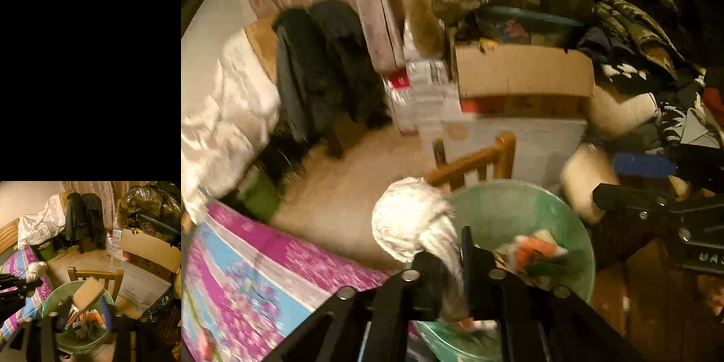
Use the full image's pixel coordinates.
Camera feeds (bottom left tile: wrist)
Prompt: How far from the camera would you say the bed located at (21, 259) is?
Options: 92.9 cm | 41.1 cm | 61.8 cm
Response: 61.8 cm

Prompt: between the green trash bin located at (53, 299) and the wooden chair located at (96, 272) which is further from camera
Options: the wooden chair | the green trash bin
Response: the wooden chair

Prompt: I want to know how far the point at (98, 241) is from the camera.
Options: 144.7 cm | 81.7 cm | 46.1 cm
Response: 144.7 cm

Prompt: In this image, is the tan sponge block located at (88, 293) over 20 cm away from the camera?
Options: No | Yes
Response: No

Prompt: At what distance from the camera does the point at (74, 277) appear?
Options: 24.3 cm | 67.6 cm | 112.8 cm | 40.5 cm
Response: 40.5 cm

Prompt: distance from camera to the point at (108, 273)?
Options: 17.5 cm | 8.1 cm | 3.8 cm | 37.7 cm
Response: 37.7 cm

